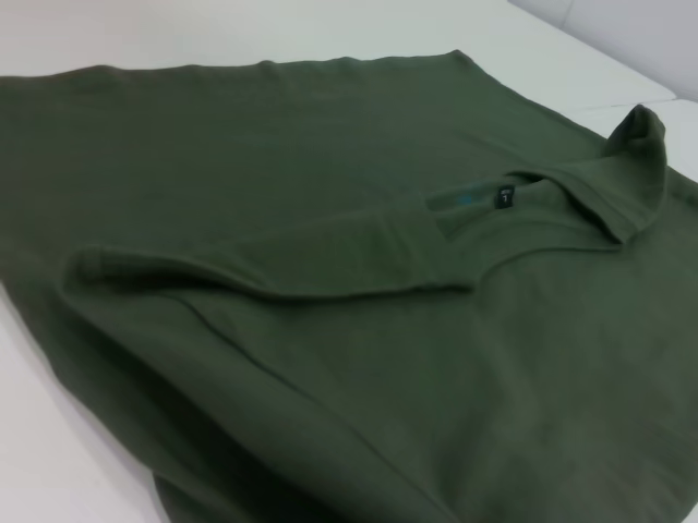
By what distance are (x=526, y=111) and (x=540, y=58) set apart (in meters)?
0.198

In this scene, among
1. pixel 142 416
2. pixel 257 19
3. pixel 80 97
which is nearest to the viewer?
pixel 142 416

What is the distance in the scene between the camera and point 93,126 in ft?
1.271

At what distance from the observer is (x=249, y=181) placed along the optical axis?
1.268 ft

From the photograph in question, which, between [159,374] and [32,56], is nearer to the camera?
[159,374]

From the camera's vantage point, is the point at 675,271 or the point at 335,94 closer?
the point at 675,271

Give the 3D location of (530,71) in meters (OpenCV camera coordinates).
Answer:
(0.202, -0.208, 0.716)

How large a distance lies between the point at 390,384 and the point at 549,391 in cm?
7.8

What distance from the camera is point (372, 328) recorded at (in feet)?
1.012

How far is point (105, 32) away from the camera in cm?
49.5

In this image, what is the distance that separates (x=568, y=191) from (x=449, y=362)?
0.745 feet

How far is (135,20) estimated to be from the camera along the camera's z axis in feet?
1.739

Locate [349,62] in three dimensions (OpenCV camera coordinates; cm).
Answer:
(0.7, -17.9, 58.6)

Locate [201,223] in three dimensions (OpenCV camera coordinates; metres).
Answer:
(-0.072, -0.021, 0.340)

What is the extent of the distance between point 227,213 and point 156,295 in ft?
0.269

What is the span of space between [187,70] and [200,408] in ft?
1.025

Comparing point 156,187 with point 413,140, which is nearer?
point 156,187

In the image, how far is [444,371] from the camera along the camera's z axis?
0.975 feet

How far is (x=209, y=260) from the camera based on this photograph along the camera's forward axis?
1.021 feet

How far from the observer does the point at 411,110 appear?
537mm

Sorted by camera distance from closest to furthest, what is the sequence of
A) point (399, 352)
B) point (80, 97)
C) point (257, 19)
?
point (399, 352) < point (80, 97) < point (257, 19)

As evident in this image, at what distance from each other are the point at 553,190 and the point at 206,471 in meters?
0.340

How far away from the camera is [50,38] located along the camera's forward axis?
0.462 metres
